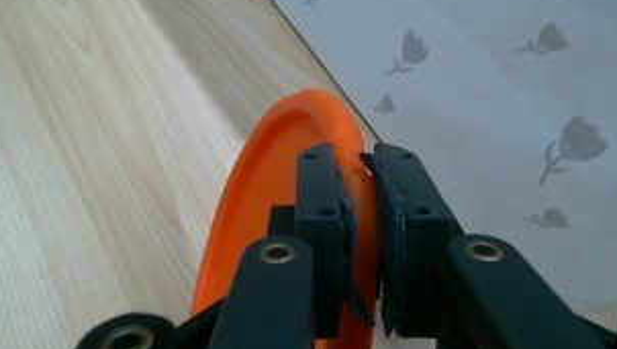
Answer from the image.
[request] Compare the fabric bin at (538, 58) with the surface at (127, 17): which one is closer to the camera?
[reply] fabric bin at (538, 58)
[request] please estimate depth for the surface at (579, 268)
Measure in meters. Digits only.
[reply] 0.211
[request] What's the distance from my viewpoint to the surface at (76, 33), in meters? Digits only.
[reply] 0.306
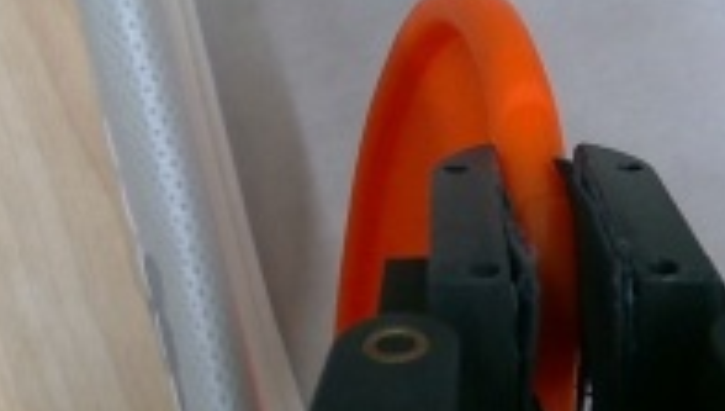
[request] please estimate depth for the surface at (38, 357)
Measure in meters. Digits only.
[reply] 0.274
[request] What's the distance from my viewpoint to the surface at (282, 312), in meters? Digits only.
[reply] 0.281
